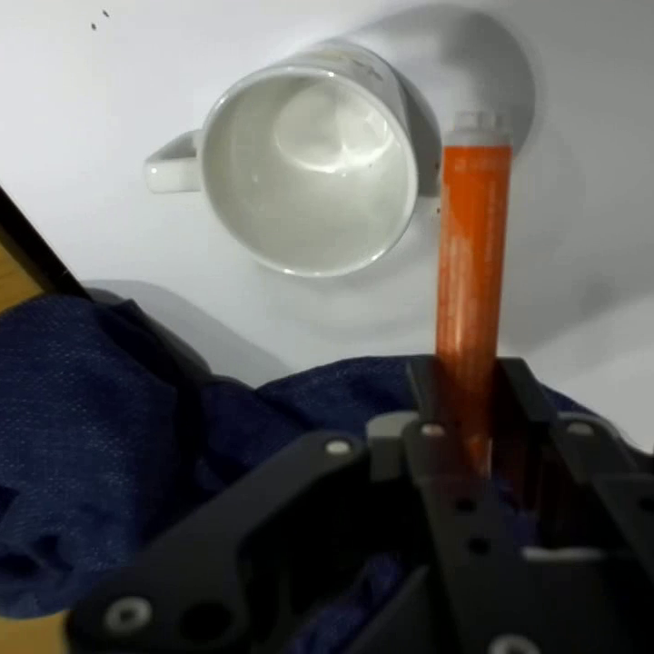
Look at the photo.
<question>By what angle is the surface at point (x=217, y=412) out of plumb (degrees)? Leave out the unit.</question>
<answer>50</answer>
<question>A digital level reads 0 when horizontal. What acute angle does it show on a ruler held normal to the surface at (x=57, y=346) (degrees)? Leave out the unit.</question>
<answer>35</answer>
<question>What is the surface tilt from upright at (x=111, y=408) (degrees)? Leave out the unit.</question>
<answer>19</answer>
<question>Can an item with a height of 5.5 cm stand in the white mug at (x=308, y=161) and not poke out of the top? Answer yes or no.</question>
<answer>Yes</answer>
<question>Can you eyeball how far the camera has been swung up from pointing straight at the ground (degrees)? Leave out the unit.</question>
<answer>37</answer>
